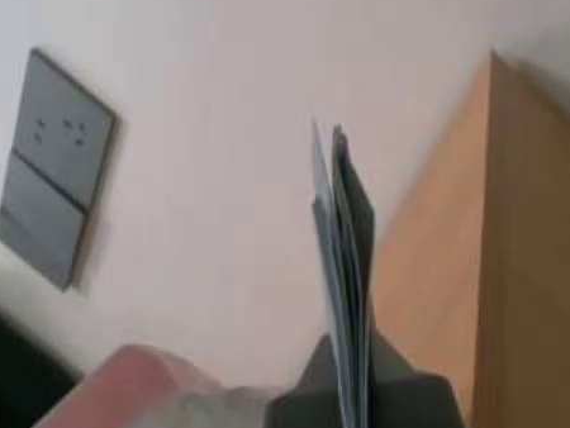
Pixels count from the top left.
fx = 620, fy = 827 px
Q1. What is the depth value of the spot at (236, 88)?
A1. About 20.4 inches.

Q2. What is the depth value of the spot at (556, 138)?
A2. About 15.5 inches.

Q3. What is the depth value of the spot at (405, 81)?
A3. About 18.5 inches.

